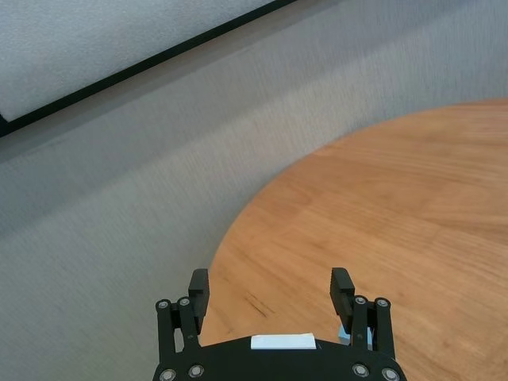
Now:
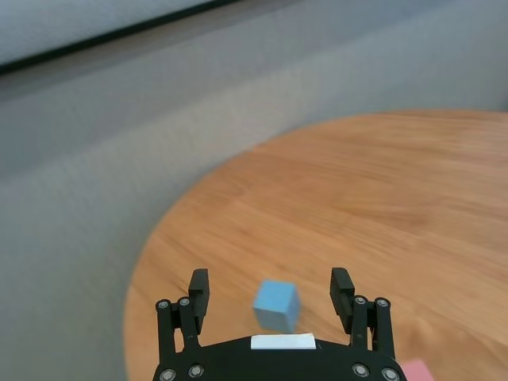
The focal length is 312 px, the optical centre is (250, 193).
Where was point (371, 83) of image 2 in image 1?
[447, 70]
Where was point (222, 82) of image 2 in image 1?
[284, 86]
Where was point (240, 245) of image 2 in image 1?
[314, 260]
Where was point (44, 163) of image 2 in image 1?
[117, 178]
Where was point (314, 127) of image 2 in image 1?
[384, 125]
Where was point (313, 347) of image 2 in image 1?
on the gripper
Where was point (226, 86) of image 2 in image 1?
[288, 89]
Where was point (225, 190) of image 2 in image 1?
[292, 199]
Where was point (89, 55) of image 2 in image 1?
[154, 72]
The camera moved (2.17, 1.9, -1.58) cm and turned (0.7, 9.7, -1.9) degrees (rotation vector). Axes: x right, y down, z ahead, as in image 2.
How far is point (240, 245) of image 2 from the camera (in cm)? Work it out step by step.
Match in image 1: (314, 260)
Lens distortion: small
Without the rotation = (314, 260) rotated by (-0.7, -9.7, 1.9) degrees = (258, 264)
Parallax in y = 264 - 245 = 19 px
Pixels from centre = 264 - 193 = 71 px
Depth = (focal length × move down - pixels from centre × move ahead) / parallax = (312 × 1.9 - 71 × (-1.58)) / 19 = (592.8 - (-112.18)) / 19 = 704.98 / 19 = 37.1 cm
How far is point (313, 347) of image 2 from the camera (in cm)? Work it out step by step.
Match in image 1: it moves with the camera, so can't triangulate
Depth ≈ 10.3 cm
